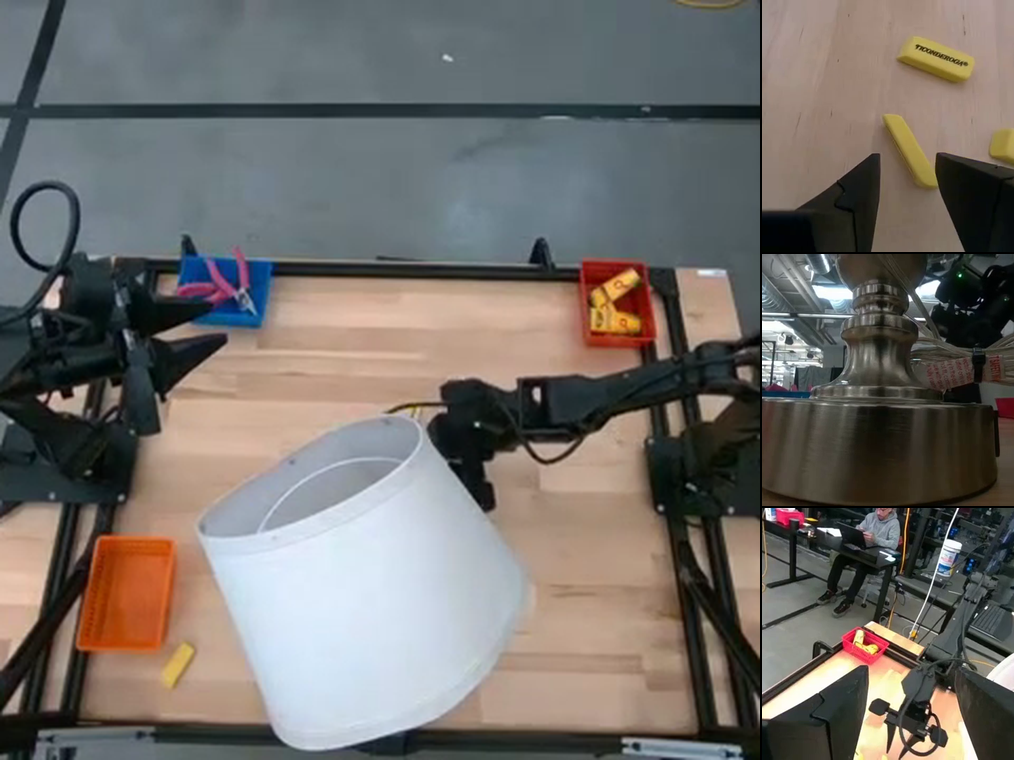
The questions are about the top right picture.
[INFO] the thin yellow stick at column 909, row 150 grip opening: 14 millimeters
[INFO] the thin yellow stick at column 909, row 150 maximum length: 56 millimeters
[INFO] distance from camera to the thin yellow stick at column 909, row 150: 152 millimeters
